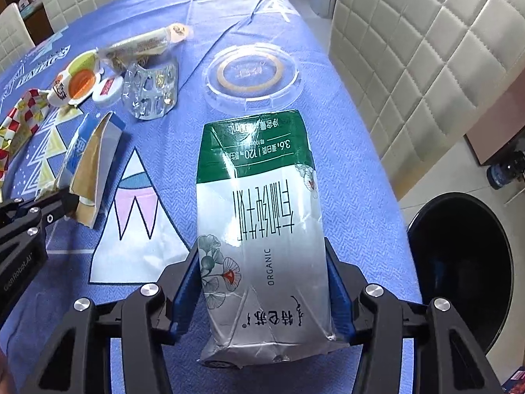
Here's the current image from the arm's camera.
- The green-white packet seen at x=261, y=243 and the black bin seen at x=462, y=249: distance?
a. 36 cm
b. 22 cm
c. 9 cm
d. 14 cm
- a
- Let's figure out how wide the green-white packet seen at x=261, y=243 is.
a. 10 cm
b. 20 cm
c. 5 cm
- c
